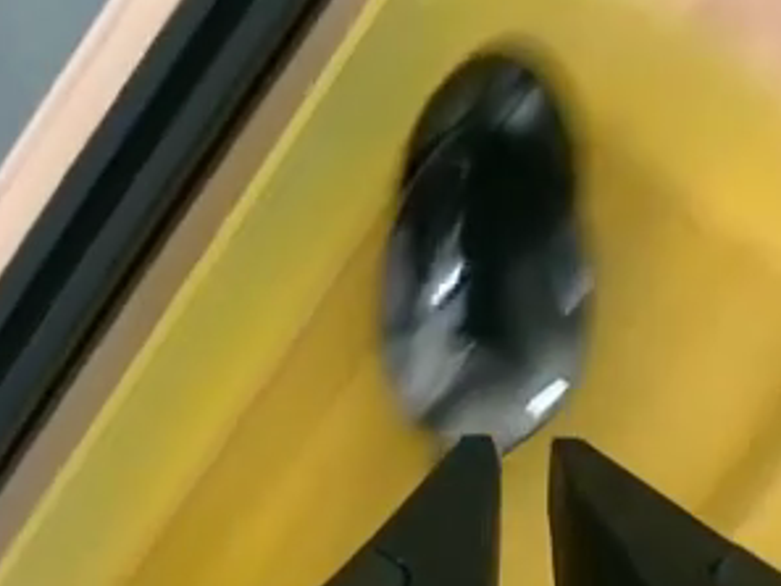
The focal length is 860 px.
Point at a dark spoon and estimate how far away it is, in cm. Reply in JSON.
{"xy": [493, 290], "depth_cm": 17.7}
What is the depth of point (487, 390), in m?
0.180
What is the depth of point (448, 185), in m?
0.179
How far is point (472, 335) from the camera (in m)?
0.178
